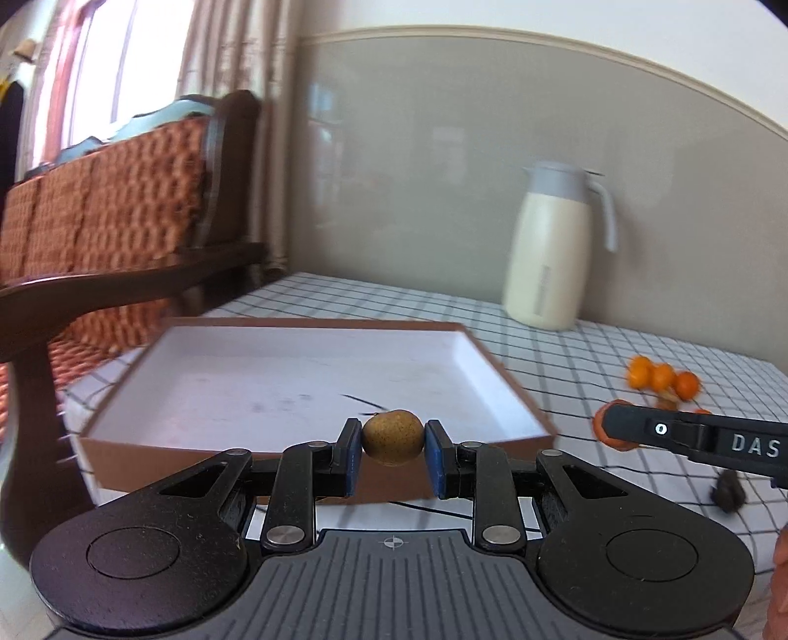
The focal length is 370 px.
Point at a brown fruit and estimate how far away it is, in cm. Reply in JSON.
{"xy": [392, 437], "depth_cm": 12.9}
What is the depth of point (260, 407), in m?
0.303
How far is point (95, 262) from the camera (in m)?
0.660
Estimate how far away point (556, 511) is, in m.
0.071
